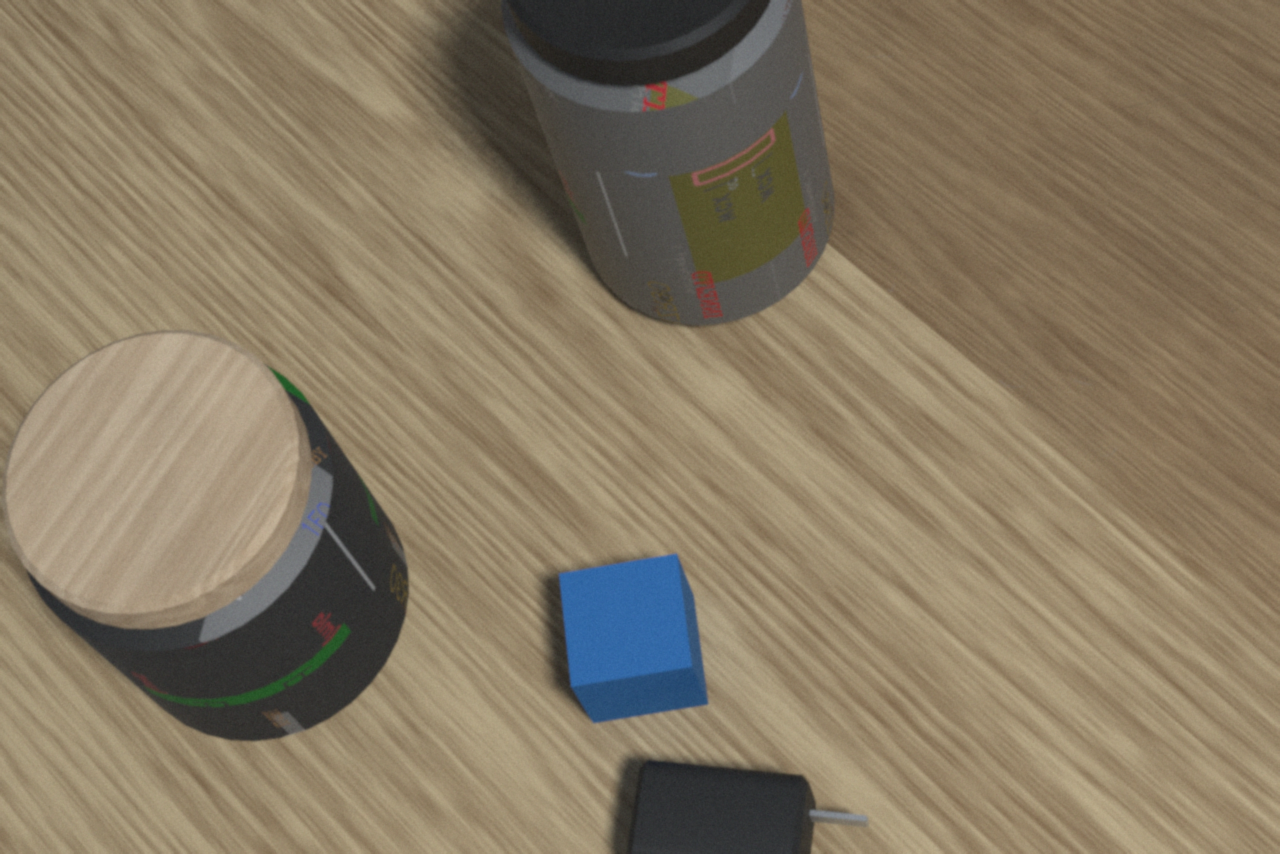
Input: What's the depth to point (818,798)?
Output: Looking through the camera, point (818,798) is about 0.61 meters away.
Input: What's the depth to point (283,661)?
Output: Looking through the camera, point (283,661) is about 0.59 meters away.
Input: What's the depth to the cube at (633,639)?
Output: Looking through the camera, the cube at (633,639) is about 0.60 meters away.
